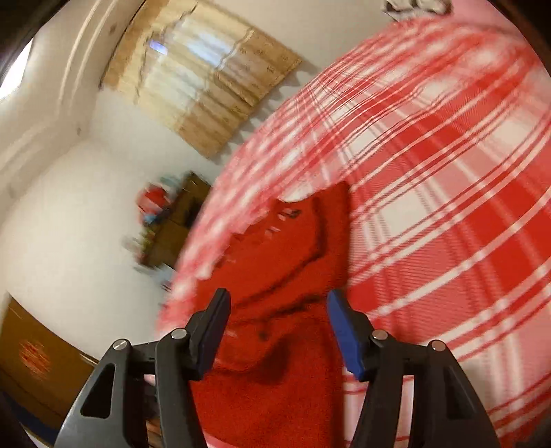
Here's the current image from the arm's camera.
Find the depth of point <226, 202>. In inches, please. 30.3
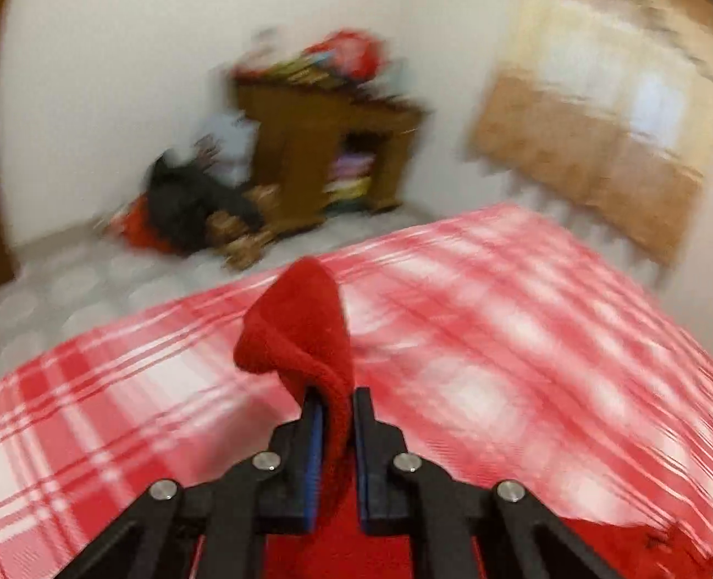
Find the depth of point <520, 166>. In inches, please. 68.4
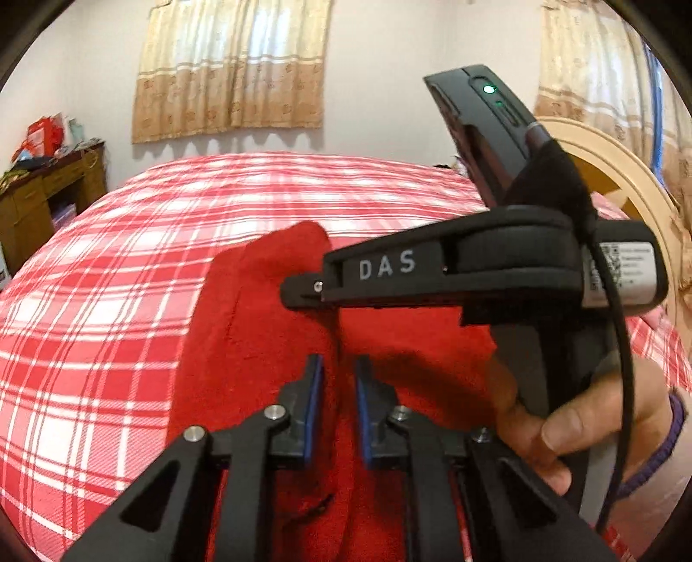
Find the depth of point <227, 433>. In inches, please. 2.8
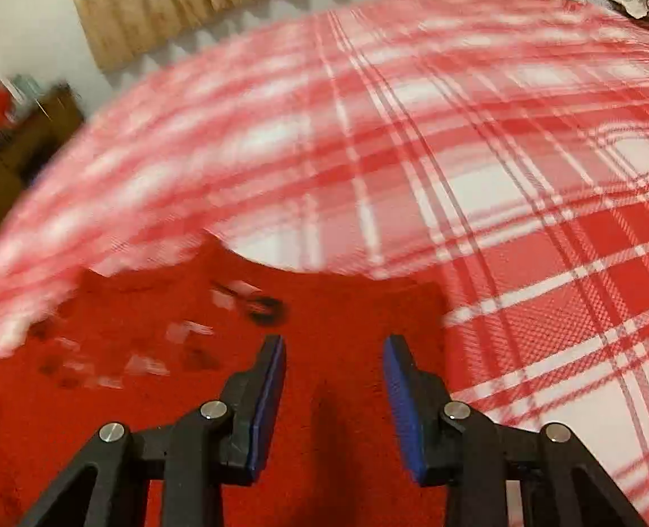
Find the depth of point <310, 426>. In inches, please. 5.7
